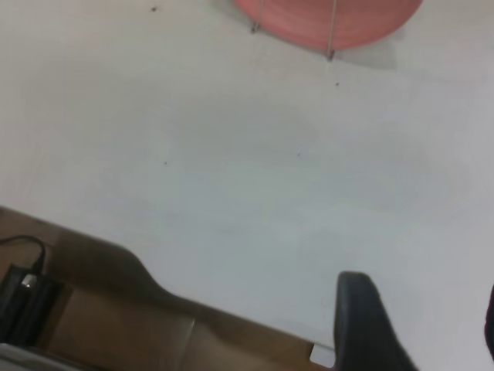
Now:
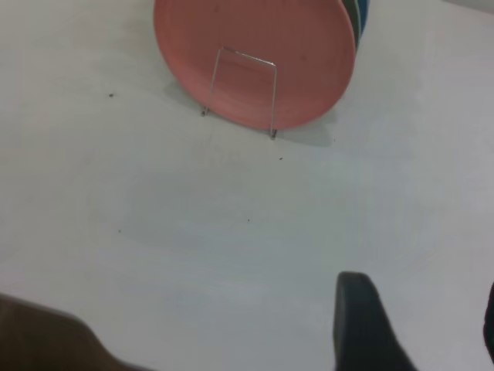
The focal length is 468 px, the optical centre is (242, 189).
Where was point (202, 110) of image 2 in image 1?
[252, 26]
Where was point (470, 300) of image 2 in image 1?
out of view
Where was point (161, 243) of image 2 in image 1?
[207, 176]
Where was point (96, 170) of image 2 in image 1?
[141, 96]
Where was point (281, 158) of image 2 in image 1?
[338, 83]
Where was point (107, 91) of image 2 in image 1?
[150, 4]
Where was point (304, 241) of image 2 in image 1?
[358, 178]
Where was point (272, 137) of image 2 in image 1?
[329, 58]
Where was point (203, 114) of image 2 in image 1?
[253, 30]
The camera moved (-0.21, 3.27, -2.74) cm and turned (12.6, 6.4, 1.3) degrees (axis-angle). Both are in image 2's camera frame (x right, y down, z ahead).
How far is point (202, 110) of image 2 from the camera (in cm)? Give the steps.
In image 1: (252, 26)
Lens distortion: small
Corrected for the turn = (252, 26) rotated by (-12.6, -6.4, -1.3) degrees = (198, 135)
Disparity in y = 135 − 110 = 25 px
Pixels from centre = 135 − 189 = -54 px
Depth = (focal length × move down − pixels from centre × move ahead) / disparity = (468 × 3.27 − (-54) × (-2.74)) / 25 = (1530.36 − 147.96) / 25 = 1382.4 / 25 = 55.3 cm
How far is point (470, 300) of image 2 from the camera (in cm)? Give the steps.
In image 1: out of view, so can't triangulate
Depth ≈ 45.5 cm
